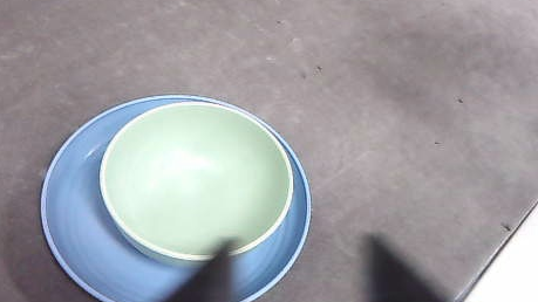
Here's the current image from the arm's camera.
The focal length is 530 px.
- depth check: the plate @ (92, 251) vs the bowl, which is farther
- the bowl
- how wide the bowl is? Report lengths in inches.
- around 5.7 inches
